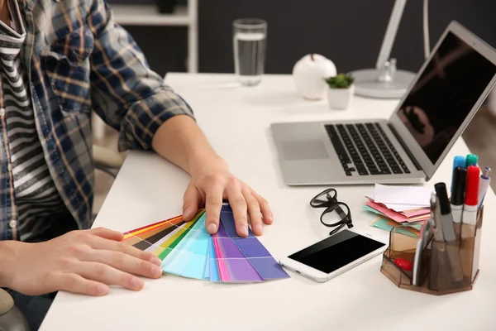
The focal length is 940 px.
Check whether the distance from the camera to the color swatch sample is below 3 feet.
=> no
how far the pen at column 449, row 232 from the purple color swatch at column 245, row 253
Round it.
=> 1 foot
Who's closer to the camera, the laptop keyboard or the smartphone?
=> the smartphone
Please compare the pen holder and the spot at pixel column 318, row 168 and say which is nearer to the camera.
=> the pen holder
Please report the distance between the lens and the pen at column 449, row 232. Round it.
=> 4 feet
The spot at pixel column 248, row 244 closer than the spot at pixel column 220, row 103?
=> yes
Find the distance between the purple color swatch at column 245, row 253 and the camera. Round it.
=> 4 feet
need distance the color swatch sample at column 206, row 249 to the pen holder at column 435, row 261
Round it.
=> 1 foot
